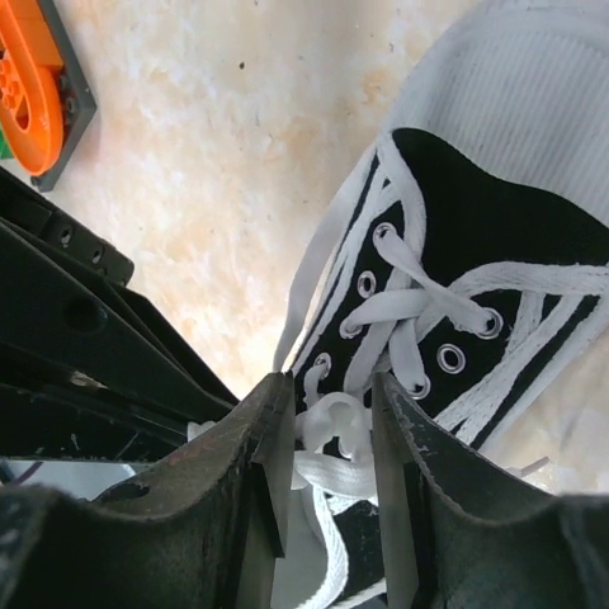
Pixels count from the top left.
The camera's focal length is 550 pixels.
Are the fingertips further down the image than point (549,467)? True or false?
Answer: False
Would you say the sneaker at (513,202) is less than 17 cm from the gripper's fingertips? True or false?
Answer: True
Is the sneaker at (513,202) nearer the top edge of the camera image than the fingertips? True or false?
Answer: True
